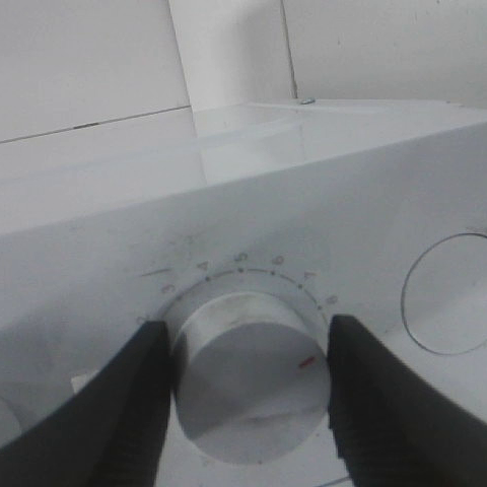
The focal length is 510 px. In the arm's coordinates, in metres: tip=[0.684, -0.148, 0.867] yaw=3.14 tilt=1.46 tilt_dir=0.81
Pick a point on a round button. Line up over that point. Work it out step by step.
Round button: pixel (458, 293)
Where the gripper would land: (240, 357)
Gap right in the picture: about -0.009 m, after correcting for the viewing angle (in raw pixels, the point is right of the landing spot)
Gap up in the picture: about -0.009 m, after correcting for the viewing angle (in raw pixels, the point is above the landing spot)
Picture right, in the arm's axes = (cos(yaw), sin(yaw)) = (cos(3.14), sin(3.14)) = (-1.000, 0.002)
Picture up, in the arm's axes = (-sin(yaw), cos(yaw)) = (-0.002, -1.000)
Move = gap right * picture right + gap up * picture up = -0.009 * (-1.000, 0.002) + (-0.009) * (-0.002, -1.000) = (0.009, 0.009) m
New position = tip + move = (0.684, -0.148) + (0.009, 0.009) = (0.693, -0.139) m
Length of the move = sqrt(0.009^2 + 0.009^2) = 0.013 m
Lined up already (within 0.02 m)? 0.013 < 0.02, so yes
